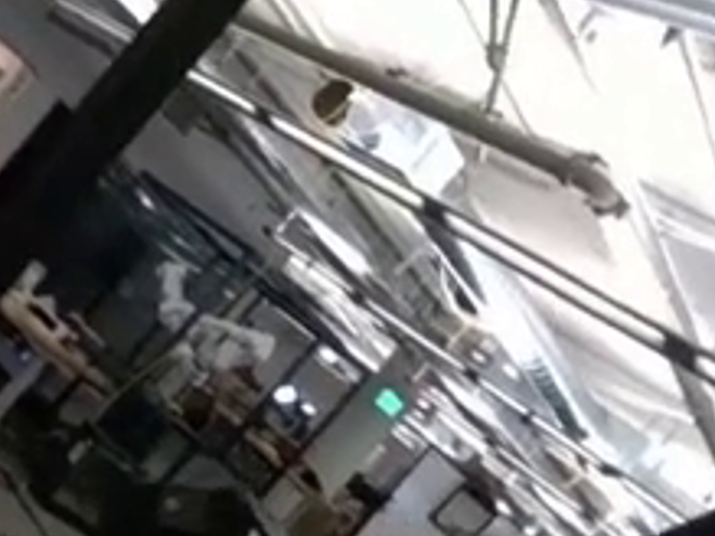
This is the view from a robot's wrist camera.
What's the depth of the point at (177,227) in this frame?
I'd estimate 561.5 cm.
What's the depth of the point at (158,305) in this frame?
I'd estimate 555.7 cm.
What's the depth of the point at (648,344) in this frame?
I'd estimate 519.5 cm.
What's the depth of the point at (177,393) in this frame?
I'd estimate 552.7 cm.
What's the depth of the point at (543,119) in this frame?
I'd estimate 490.7 cm.
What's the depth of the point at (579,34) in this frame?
I'd estimate 426.7 cm.
